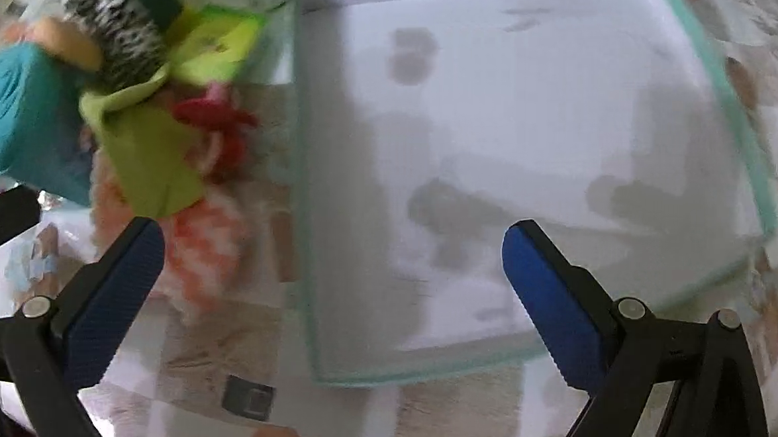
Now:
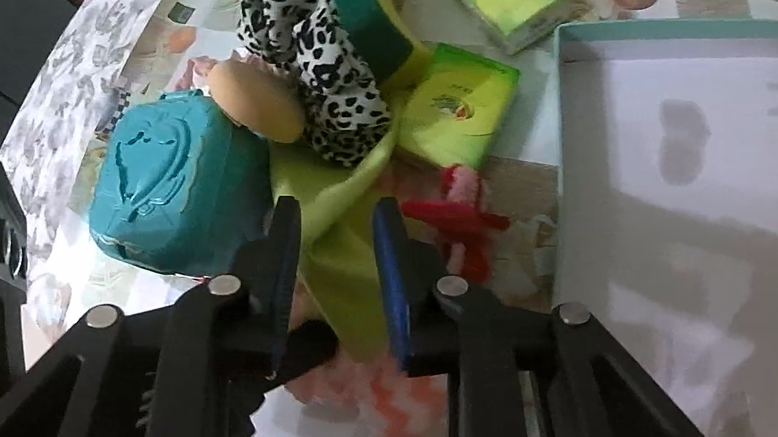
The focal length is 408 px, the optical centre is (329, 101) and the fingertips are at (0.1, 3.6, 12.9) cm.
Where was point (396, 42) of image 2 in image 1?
[171, 0]
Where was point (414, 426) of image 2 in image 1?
[207, 286]
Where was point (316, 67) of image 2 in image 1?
[110, 8]
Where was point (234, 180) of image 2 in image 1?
[52, 98]
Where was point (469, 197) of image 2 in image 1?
[221, 99]
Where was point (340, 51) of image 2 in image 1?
out of view
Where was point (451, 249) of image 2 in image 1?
[211, 140]
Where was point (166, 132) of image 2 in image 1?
[4, 68]
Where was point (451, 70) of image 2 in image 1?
[213, 20]
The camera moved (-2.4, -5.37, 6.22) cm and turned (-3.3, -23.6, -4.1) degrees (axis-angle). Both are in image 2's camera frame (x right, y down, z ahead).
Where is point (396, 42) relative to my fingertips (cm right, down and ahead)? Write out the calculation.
In image 1: (171, 0)
Lens distortion: too large to triangulate
Depth by eye ≈ 20.1 cm
Right of the camera = (x - centre x) · depth / focal length = (396 - 329) · 20.1 / 408 = 3.3 cm
Down from the camera = (y - centre y) · depth / focal length = (42 - 101) · 20.1 / 408 = -2.9 cm
From the fingertips = (right, down, depth) - fingertips = (3.3, -2.9, 20.1) - (0.1, 3.6, 12.9) = (3.2, -6.5, 7.2) cm
If I closed now, would that point be between the fingertips? no
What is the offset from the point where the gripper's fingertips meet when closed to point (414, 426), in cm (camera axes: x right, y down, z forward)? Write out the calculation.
In image 1: (207, 286)
Lens distortion: too large to triangulate
Depth by eye ≈ 12.5 cm
Right of the camera ≈ 3.5 cm
Down from the camera ≈ 13.3 cm
From the fingertips = (right, down, depth) - fingertips = (3.5, 13.3, 12.5) - (0.1, 3.6, 12.9) = (3.4, 9.7, -0.4) cm
If I closed now, would that point be between the fingertips? no
